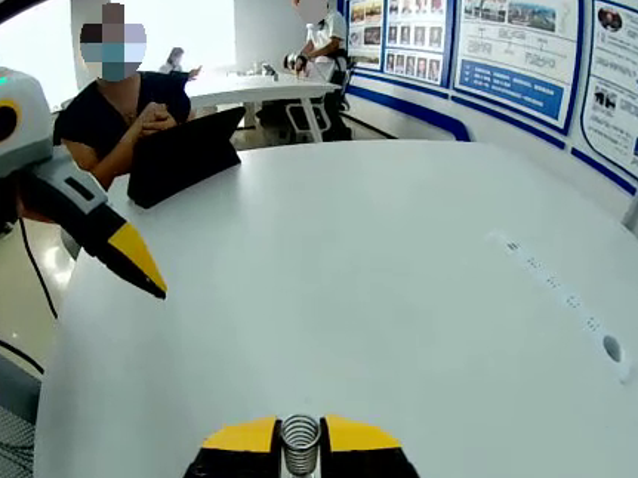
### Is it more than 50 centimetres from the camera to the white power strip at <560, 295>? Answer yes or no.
no

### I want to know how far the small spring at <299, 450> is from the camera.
The camera is 9.5 centimetres from the small spring at <299, 450>.

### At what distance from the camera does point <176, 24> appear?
About 312.1 centimetres.

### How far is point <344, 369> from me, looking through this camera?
23.4 centimetres or so.

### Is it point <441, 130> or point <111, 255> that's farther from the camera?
Point <441, 130> sits farther back.

